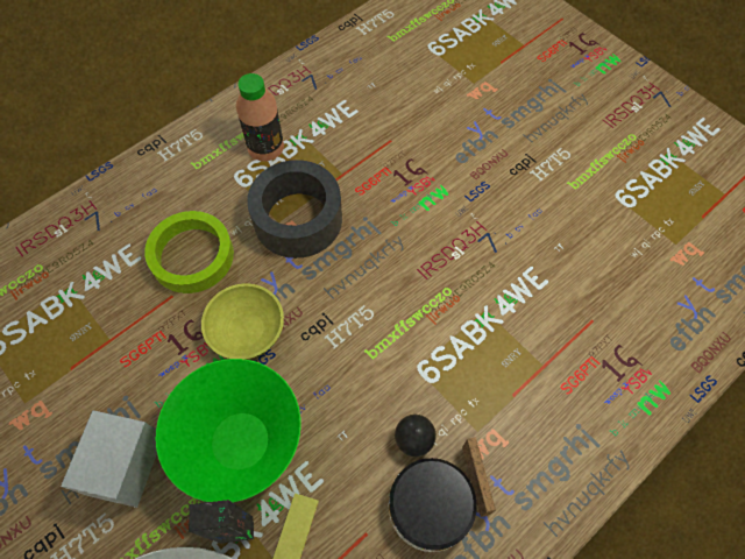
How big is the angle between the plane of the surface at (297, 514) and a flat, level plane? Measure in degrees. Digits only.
0

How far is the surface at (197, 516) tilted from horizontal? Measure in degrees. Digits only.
0

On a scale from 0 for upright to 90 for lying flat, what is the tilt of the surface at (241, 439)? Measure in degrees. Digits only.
90

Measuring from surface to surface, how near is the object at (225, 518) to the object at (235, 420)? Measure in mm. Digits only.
6

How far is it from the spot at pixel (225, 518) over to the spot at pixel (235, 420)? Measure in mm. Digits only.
162

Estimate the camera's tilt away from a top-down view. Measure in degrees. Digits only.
26

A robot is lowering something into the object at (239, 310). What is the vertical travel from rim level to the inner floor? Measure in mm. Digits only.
25

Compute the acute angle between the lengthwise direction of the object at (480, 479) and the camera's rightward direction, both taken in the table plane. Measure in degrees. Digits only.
79

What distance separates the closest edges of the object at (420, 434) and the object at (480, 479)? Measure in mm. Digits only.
30

